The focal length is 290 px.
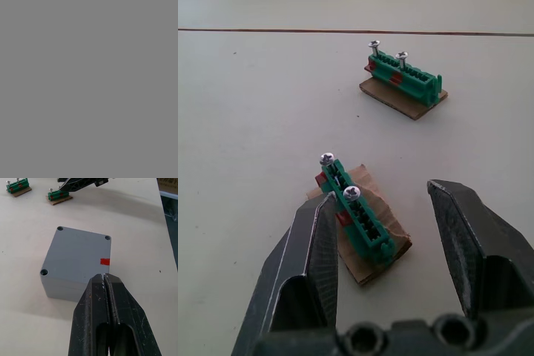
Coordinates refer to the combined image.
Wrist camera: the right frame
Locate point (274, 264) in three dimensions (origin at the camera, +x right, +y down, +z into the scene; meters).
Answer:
(-0.019, 0.020, 0.067)

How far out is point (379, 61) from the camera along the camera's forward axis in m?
0.16

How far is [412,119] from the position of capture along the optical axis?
0.16 m

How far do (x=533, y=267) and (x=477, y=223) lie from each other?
0.01 m

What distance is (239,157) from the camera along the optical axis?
16.4 centimetres

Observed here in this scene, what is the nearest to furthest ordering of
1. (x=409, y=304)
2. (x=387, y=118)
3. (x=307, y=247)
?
(x=307, y=247) → (x=409, y=304) → (x=387, y=118)

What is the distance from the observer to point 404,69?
6.01 inches

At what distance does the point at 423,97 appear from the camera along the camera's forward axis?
153mm

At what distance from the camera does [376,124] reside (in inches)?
6.62

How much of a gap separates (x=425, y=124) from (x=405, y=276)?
0.09 metres

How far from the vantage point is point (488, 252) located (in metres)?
0.06

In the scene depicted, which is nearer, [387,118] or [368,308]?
[368,308]

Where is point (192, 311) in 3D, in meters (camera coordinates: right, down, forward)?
(-0.066, 0.054, 0.116)

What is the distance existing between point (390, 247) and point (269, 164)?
8.8cm

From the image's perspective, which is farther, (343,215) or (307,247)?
(343,215)

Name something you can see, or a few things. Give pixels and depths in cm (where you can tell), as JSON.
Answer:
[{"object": "pale tabletop", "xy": [213, 133]}, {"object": "small green plastic terminal block", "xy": [355, 215], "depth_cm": 10.8}]

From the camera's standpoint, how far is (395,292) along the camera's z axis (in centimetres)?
11.0
